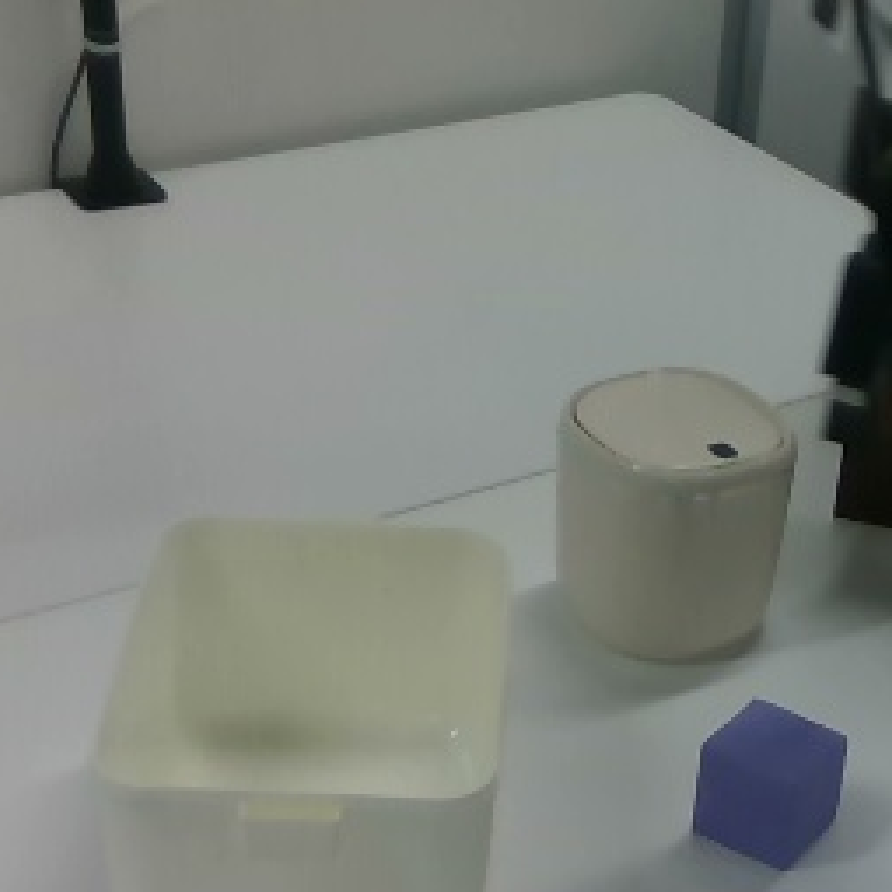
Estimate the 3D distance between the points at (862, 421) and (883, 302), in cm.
7.1
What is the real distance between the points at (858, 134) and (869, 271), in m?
0.068
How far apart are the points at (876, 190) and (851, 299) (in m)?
0.053
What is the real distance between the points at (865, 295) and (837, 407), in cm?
7.4
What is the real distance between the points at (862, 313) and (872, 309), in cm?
0.5
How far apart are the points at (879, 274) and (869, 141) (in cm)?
6.3
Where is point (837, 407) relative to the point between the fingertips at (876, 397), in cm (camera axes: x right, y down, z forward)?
-2.3, 1.0, -4.6
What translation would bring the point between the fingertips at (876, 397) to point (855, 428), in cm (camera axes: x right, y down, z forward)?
-1.4, 2.0, -5.2
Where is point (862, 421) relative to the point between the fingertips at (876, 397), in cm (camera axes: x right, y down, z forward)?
-1.1, 1.7, -5.5
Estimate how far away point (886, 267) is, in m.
0.970
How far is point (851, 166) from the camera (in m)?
0.998
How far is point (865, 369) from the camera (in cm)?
99.2
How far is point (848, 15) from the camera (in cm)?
98.0
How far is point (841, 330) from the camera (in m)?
0.988
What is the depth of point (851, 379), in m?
1.016
